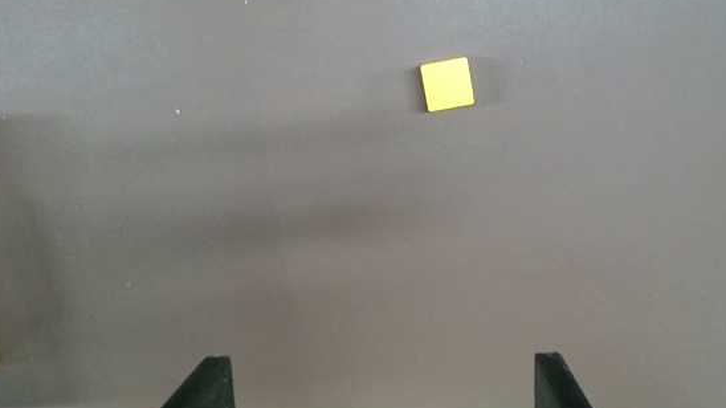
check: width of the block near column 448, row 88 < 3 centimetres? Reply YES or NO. NO.
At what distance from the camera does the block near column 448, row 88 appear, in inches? Approx. 21.8 inches.
